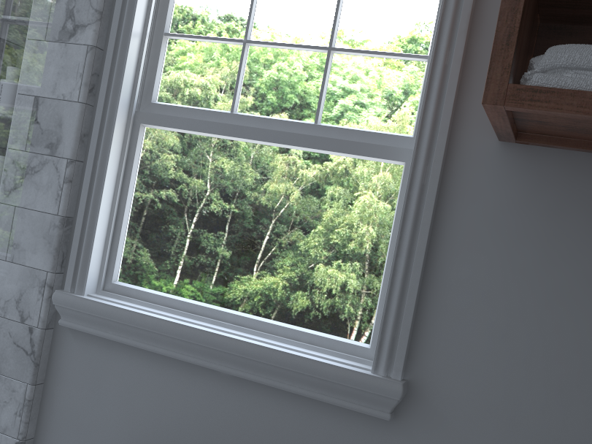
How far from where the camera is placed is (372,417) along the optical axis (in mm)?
1518

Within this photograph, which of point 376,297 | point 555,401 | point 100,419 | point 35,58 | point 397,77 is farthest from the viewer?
point 397,77

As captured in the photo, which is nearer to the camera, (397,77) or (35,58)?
(35,58)

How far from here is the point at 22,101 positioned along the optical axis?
486 cm

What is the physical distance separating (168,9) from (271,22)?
532 inches

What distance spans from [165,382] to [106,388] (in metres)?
0.19

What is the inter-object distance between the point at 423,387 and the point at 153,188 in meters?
13.0

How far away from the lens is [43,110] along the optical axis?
16.2ft

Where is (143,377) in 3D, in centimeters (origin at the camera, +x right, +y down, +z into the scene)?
(-41, 42, 176)

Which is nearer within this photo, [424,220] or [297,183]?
[424,220]

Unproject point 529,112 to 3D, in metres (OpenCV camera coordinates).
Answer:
(0.41, -0.19, 1.12)

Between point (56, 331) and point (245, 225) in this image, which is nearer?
point (56, 331)

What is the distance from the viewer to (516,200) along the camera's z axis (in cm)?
143

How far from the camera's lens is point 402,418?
4.89 feet

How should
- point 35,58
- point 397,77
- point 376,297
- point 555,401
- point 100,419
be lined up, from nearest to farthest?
point 555,401 < point 100,419 < point 35,58 < point 376,297 < point 397,77

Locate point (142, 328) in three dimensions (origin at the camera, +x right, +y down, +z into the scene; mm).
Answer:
(-404, 281, 1720)

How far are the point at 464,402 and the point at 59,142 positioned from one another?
4.23 metres

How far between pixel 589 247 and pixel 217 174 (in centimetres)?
1310

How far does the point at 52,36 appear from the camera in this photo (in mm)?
5144

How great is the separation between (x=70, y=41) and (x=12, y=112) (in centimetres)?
80

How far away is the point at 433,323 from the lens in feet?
4.84

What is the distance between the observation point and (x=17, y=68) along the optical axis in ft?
16.2

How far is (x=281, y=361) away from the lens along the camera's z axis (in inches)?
61.5
